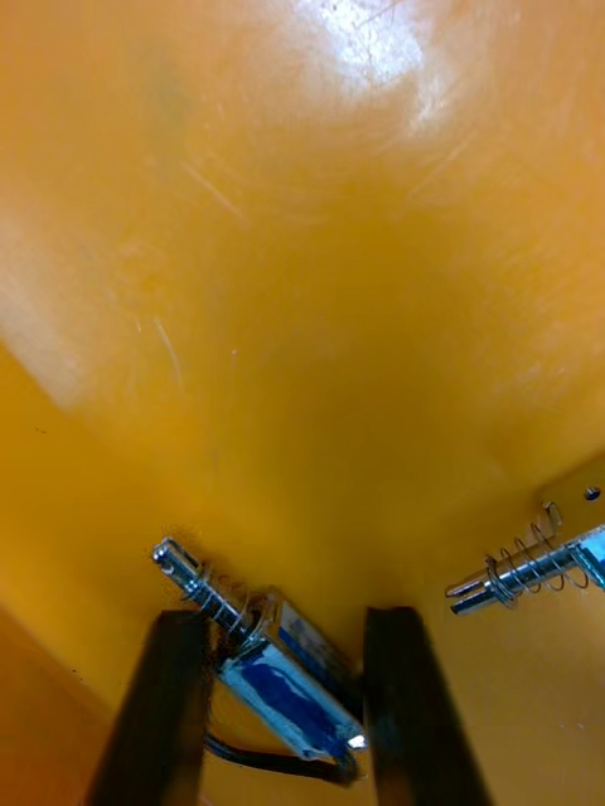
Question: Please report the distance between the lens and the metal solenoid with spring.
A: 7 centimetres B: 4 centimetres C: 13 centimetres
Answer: A

